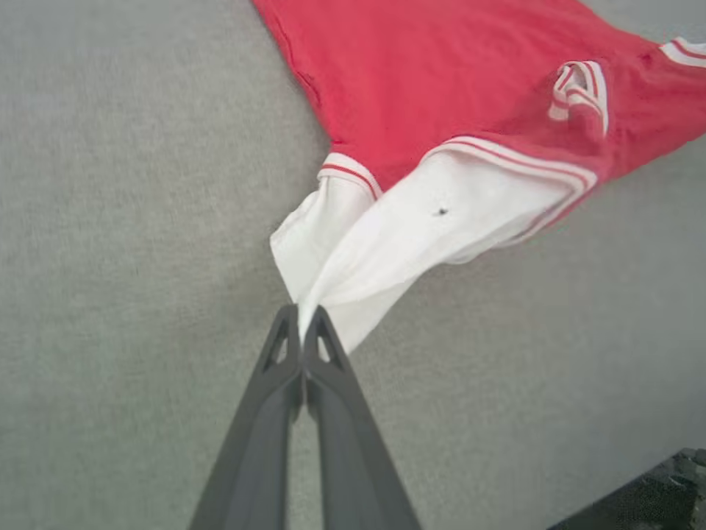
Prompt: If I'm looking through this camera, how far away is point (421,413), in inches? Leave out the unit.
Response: 7.9

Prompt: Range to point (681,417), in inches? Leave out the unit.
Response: 9.4

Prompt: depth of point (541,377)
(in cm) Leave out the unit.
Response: 22.4

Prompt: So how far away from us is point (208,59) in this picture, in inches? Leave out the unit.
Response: 9.6

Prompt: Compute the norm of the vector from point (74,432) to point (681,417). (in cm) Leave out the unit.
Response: 34.5

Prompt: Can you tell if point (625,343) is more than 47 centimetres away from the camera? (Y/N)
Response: N.

